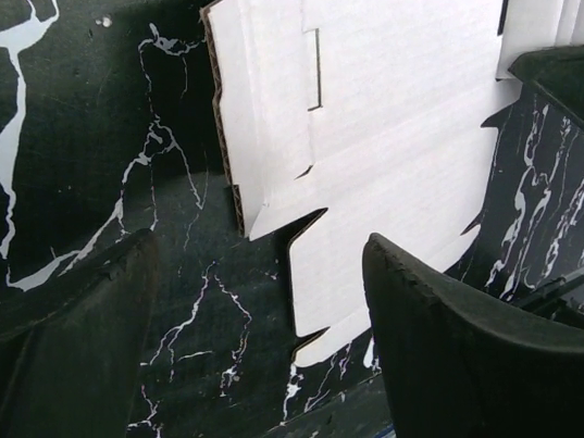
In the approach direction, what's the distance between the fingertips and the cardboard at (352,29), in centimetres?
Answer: approx. 7.8 centimetres
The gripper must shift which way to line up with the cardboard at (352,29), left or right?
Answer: right
